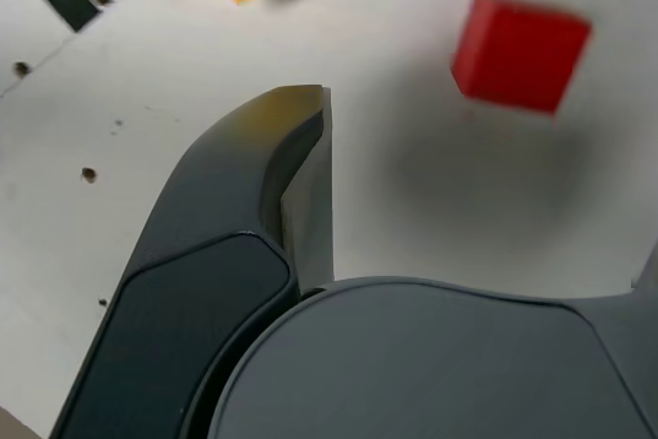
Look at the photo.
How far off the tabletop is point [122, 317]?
18.4 cm
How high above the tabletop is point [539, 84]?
3.5 cm
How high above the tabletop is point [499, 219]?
0.0 cm
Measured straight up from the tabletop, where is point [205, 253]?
17.3 cm
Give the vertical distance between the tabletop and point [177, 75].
0.0 cm
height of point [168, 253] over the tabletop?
17.3 cm
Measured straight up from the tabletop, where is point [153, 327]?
18.5 cm
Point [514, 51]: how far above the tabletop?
3.4 cm
